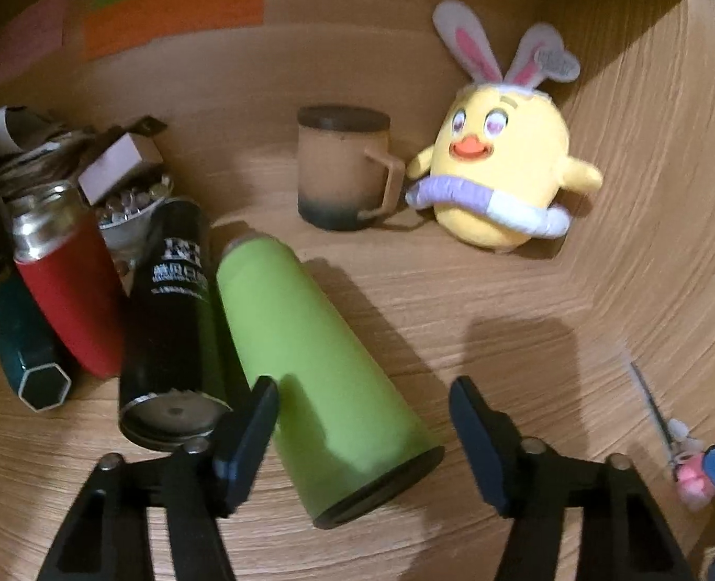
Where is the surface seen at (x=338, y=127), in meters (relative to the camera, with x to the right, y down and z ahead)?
(-0.017, -0.141, 0.252)

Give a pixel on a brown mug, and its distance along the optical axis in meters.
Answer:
[343, 171], 0.274 meters

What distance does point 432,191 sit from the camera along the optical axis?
0.913 feet

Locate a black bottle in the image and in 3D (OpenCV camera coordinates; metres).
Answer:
[170,328], at (-0.094, 0.018, 0.140)

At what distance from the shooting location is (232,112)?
289mm

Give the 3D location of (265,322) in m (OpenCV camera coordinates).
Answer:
(-0.045, 0.015, 0.152)

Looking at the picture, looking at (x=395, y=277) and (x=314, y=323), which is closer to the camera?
(x=314, y=323)

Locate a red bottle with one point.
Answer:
[66, 286]

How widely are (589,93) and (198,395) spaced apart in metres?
0.416

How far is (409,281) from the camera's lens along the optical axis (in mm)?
275

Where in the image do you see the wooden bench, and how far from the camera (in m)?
(365, 562), 0.114 m

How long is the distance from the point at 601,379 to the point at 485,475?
0.217 meters

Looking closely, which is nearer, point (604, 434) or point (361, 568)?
point (361, 568)

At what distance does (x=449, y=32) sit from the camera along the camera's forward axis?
0.833 ft

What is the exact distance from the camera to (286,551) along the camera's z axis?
0.115 meters

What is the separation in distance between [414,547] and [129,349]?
0.175 m

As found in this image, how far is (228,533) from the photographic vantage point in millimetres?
117

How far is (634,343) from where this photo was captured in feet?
0.724

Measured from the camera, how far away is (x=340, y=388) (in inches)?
4.87

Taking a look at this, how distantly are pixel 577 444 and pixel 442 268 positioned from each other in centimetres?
19.5

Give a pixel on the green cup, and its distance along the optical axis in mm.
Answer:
(323, 375), 128 mm

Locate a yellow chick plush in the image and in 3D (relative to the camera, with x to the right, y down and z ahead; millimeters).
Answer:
(500, 171), at (123, -104, 247)

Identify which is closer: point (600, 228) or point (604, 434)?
point (604, 434)
